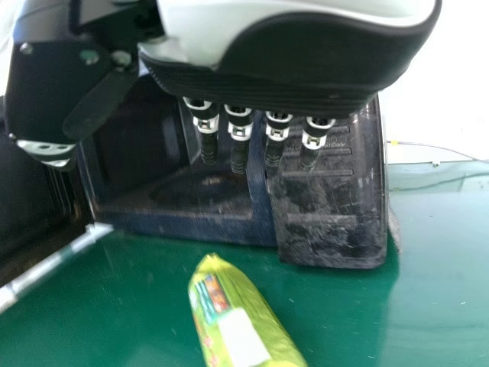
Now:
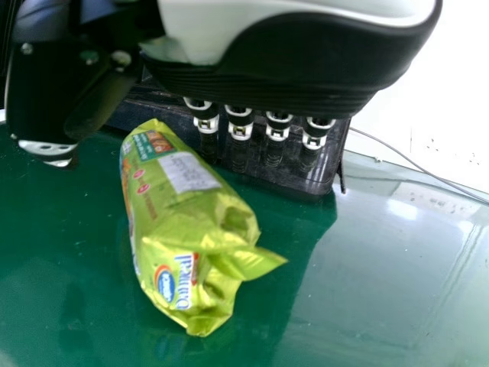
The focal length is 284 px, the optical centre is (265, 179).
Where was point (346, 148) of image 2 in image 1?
[400, 161]
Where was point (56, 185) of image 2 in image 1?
[147, 326]
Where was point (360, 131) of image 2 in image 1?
[411, 142]
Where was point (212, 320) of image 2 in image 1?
out of view
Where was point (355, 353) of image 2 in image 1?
out of view
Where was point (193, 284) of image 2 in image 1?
out of view
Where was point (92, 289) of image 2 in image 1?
out of view
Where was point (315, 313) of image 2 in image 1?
out of view
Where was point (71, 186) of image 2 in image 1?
[160, 325]
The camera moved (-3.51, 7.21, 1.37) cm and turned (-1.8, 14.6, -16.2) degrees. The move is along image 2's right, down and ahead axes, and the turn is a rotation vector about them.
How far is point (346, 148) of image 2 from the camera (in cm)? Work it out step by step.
Same point in image 1: (400, 161)
Lens distortion: too large to triangulate
Depth by eye ≈ 58.0 cm
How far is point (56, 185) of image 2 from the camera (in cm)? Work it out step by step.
Same point in image 1: (147, 326)
Lens distortion: too large to triangulate
Depth by eye ≈ 16.1 cm
